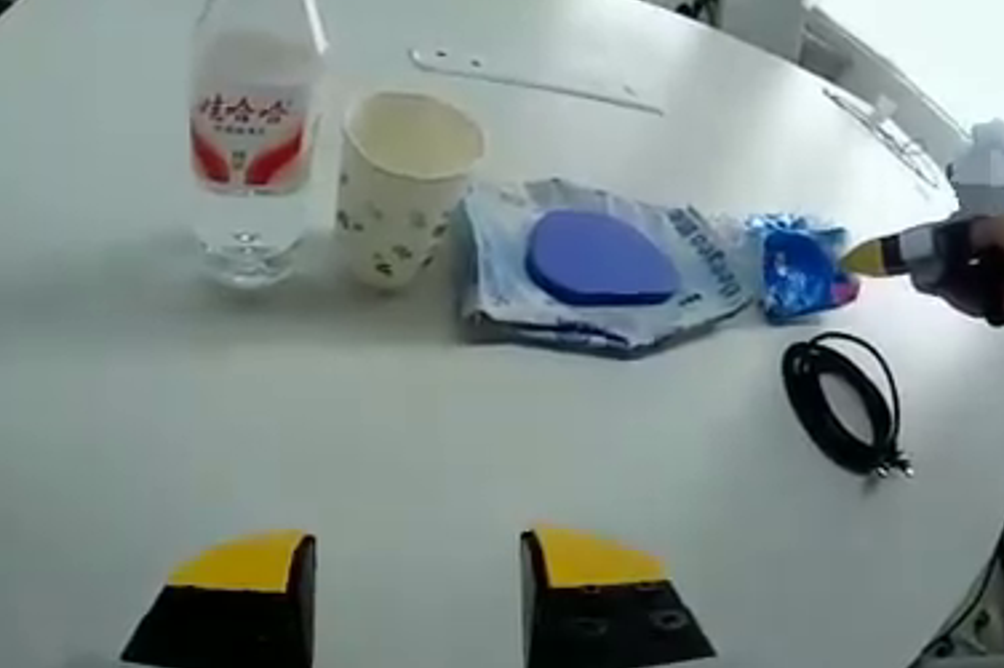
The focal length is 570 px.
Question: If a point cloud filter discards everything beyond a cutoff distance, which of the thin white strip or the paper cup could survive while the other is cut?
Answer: the paper cup

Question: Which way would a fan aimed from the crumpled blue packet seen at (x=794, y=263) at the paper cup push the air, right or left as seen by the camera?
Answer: left

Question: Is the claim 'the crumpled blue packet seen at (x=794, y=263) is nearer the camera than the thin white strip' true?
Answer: yes

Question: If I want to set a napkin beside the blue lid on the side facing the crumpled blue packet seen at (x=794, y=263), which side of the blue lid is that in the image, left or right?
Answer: right

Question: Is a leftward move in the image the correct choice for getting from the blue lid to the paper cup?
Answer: yes

